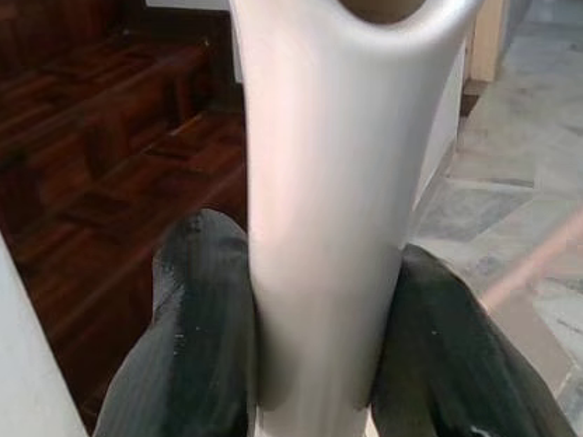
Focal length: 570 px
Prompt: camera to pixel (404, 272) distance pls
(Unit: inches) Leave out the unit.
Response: 3.2

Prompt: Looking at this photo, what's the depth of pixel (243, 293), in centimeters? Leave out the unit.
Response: 7.6

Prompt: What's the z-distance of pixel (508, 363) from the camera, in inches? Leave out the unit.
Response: 2.6

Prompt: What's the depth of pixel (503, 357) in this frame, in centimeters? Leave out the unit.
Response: 6.6

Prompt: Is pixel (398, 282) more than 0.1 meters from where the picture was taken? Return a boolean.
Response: False

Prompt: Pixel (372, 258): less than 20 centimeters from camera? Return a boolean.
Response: True

